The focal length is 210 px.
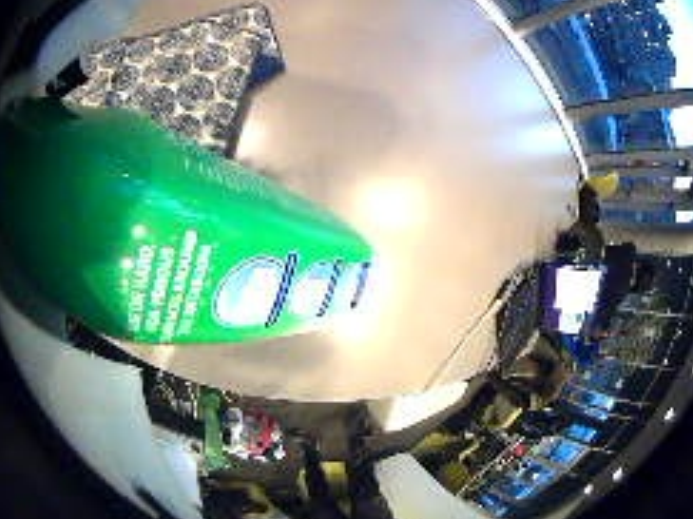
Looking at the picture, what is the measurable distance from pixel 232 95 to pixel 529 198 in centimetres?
66.4

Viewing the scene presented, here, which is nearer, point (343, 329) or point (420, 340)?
point (343, 329)

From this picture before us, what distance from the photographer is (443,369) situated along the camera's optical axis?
44.8cm

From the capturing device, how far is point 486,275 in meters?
0.417

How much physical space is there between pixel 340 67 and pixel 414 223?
249 mm

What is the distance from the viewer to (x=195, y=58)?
12.4 centimetres

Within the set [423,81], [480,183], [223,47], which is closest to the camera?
[223,47]

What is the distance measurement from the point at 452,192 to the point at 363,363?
0.316 meters

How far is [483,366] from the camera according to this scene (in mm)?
523

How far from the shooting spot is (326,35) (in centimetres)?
18.3

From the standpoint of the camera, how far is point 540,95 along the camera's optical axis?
0.404m

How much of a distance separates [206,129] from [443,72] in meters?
0.378

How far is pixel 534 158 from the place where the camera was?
0.423 m

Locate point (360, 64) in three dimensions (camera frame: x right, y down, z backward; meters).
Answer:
(0.014, -0.258, -0.211)

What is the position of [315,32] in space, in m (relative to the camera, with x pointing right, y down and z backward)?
(-0.052, -0.286, -0.177)

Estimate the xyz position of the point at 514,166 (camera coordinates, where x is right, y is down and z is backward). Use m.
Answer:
(0.400, -0.191, -0.386)

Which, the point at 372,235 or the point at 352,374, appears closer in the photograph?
the point at 372,235

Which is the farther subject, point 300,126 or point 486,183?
point 486,183

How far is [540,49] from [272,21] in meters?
2.131

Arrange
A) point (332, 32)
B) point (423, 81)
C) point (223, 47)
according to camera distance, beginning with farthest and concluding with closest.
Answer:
1. point (423, 81)
2. point (332, 32)
3. point (223, 47)

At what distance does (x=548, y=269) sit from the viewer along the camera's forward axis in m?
0.499

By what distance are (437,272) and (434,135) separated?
0.228m

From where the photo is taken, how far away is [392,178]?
0.907ft
